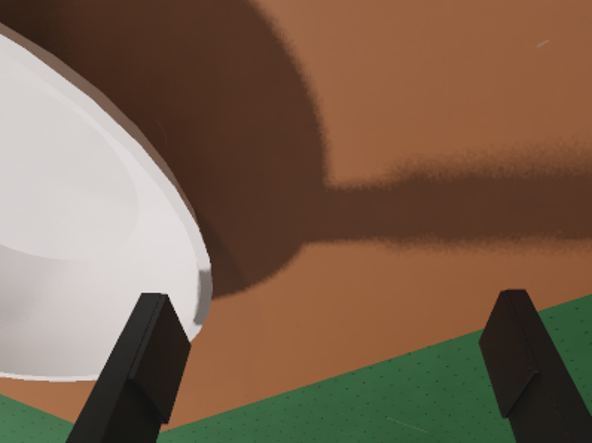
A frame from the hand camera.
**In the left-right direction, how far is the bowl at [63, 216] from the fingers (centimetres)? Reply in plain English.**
Compared with the fingertips, the bowl at [63, 216] sits off to the side by 8.6 centimeters left.

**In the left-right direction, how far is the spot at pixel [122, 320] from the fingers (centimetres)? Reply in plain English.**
Compared with the fingertips, the spot at pixel [122, 320] sits off to the side by 7.5 centimeters left.

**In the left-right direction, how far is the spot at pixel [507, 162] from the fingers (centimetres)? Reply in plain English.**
Compared with the fingertips, the spot at pixel [507, 162] sits off to the side by 5.3 centimeters right.

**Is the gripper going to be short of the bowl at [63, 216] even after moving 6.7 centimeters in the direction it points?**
no

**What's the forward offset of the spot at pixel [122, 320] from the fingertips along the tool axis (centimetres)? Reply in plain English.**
The forward offset of the spot at pixel [122, 320] from the gripper's fingertips along the approach axis is 2.2 centimeters.

